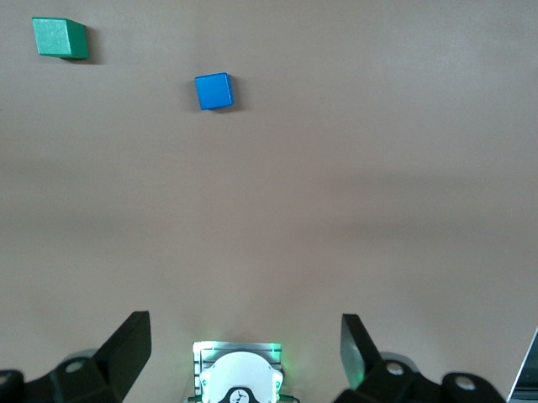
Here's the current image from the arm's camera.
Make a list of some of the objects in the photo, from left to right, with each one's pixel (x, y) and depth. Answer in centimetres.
1. green cube: [55, 37]; 46.2 cm
2. blue cube: [214, 91]; 49.8 cm

